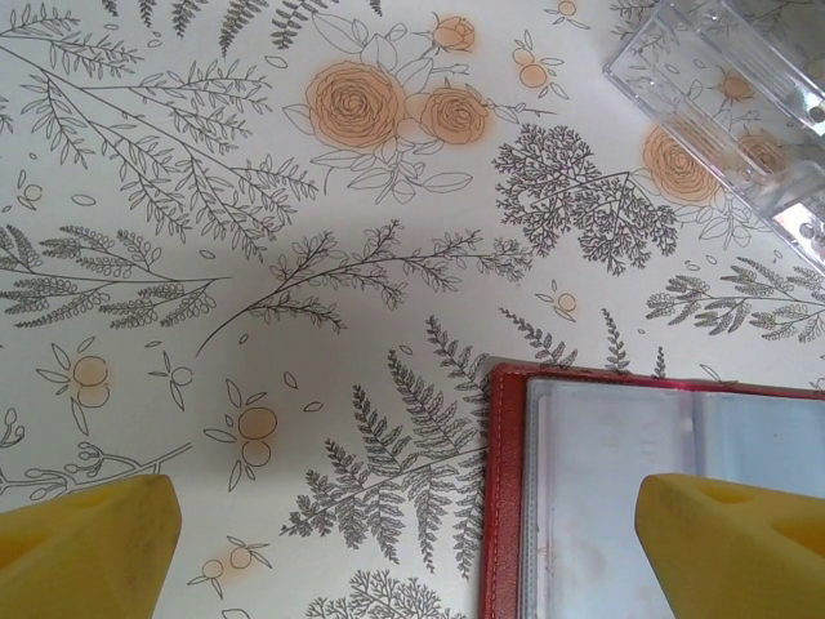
**Could you estimate how far the red card holder at column 508, row 379 is from the fingertips of the gripper?
[a] 100 mm
[b] 151 mm**
a

